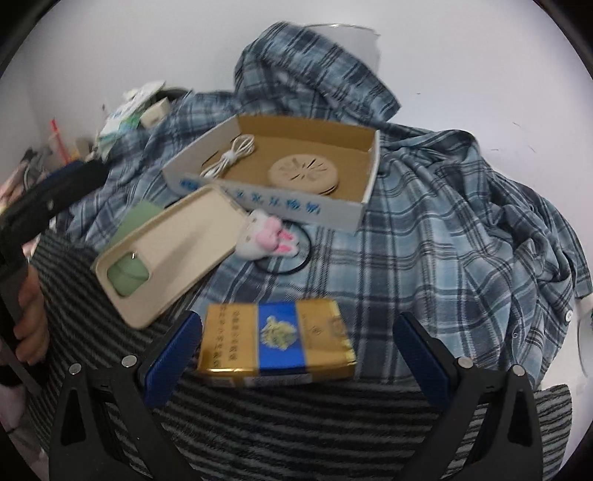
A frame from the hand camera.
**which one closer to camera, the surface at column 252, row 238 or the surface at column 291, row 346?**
The surface at column 291, row 346

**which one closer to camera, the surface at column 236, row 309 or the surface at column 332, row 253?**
The surface at column 236, row 309

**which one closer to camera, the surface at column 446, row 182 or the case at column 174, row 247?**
The case at column 174, row 247

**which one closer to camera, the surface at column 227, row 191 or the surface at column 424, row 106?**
The surface at column 227, row 191

